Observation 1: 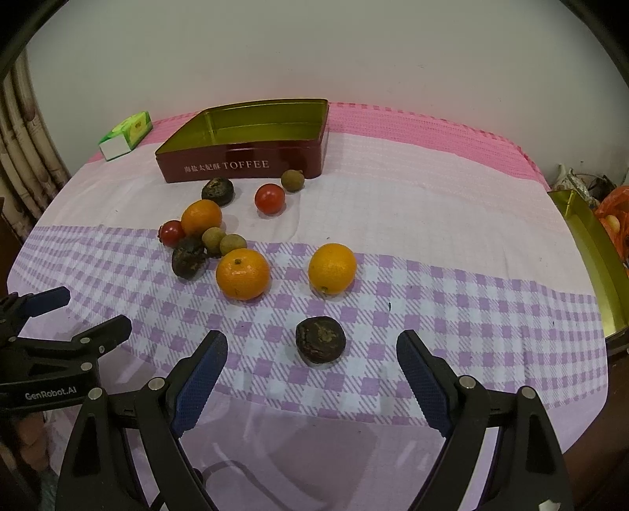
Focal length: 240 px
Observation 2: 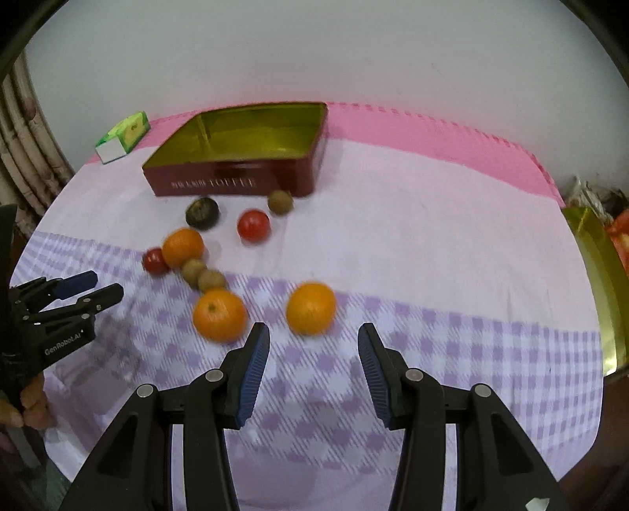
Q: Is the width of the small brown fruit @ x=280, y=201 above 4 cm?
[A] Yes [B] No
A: B
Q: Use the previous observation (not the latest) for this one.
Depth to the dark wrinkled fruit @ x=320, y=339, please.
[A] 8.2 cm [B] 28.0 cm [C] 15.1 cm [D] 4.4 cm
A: C
